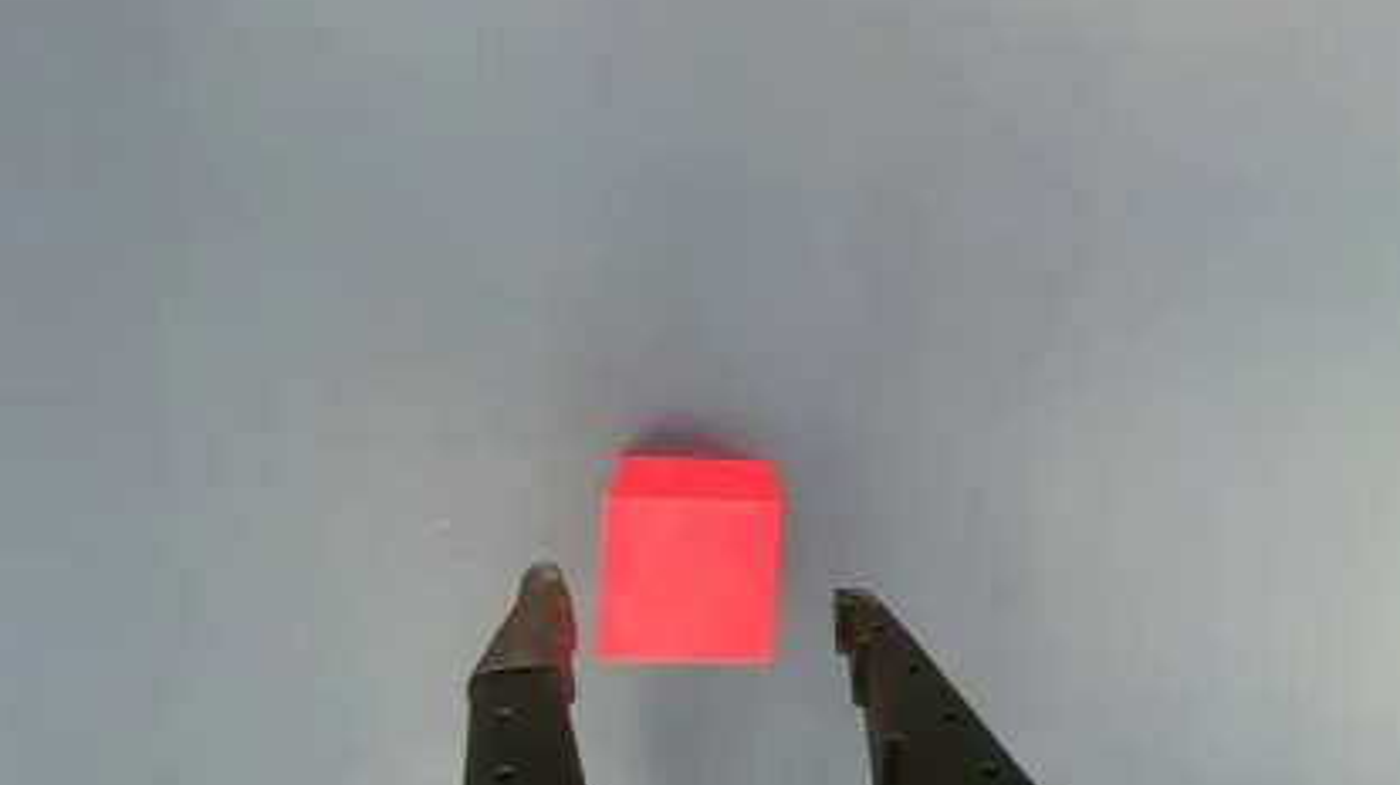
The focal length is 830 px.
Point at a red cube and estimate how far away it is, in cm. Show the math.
Location: (691, 522)
Edges: (603, 557), (775, 564)
Span in pixels = √((775 - 603)² + (564 - 557)²) = 172 px
Actual span ≈ 2.8 cm
Distance = focal length × actual span / span in pixels = 830 × 2.8 / 172 = 13.5 cm
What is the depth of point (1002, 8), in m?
0.158
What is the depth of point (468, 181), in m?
0.158
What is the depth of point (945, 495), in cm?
17.0
